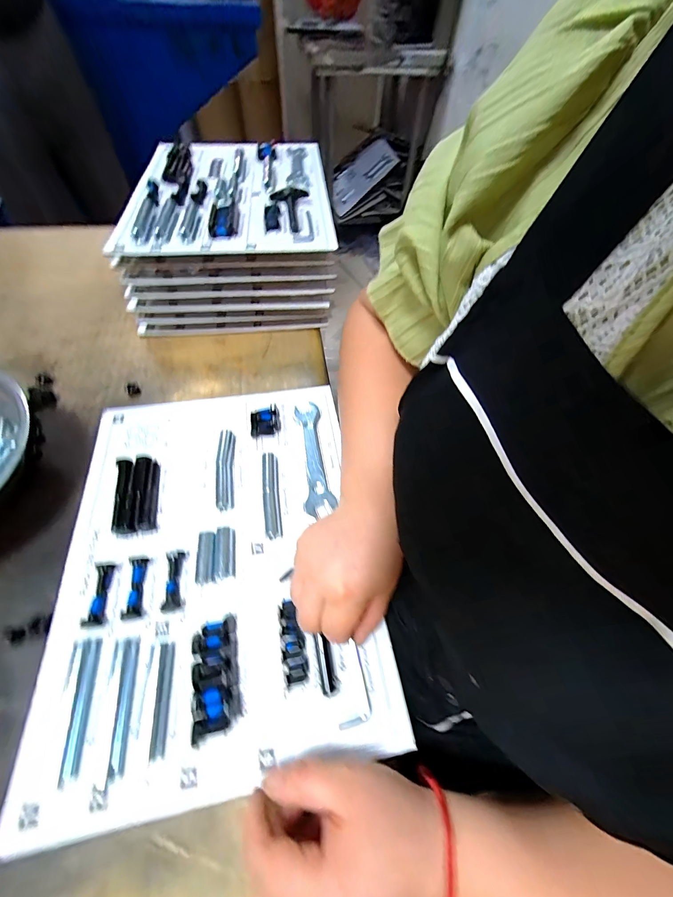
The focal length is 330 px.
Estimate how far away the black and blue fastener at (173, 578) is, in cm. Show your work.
Edge pixels: (178, 550), (170, 611)
Physical span across the view ≈ 5.6 cm
Apparent span = √((178 − 170)² + (611 − 550)²) = 62 px
Depth = focal length × physical span ÷ apparent span = 330 × 5.6 ÷ 62 = 29.8 cm
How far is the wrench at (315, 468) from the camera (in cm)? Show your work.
Edge pixels: (308, 404), (325, 517)
Physical span across the view ≈ 13.1 cm
Apparent span = √((325 − 308)² + (517 − 404)²) = 114 px
Depth = focal length × physical span ÷ apparent span = 330 × 13.1 ÷ 114 = 37.9 cm
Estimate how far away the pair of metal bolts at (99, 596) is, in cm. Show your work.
Edge pixels: (108, 564), (92, 626)
Physical span across the view ≈ 5.7 cm
Apparent span = √((108 − 92)² + (626 − 564)²) = 64 px
Depth = focal length × physical span ÷ apparent span = 330 × 5.7 ÷ 64 = 29.4 cm
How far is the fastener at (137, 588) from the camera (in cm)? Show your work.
Edge pixels: (141, 557), (131, 618)
Physical span across the view ≈ 5.6 cm
Apparent span = √((141 − 131)² + (618 − 557)²) = 62 px
Depth = focal length × physical span ÷ apparent span = 330 × 5.6 ÷ 62 = 29.8 cm
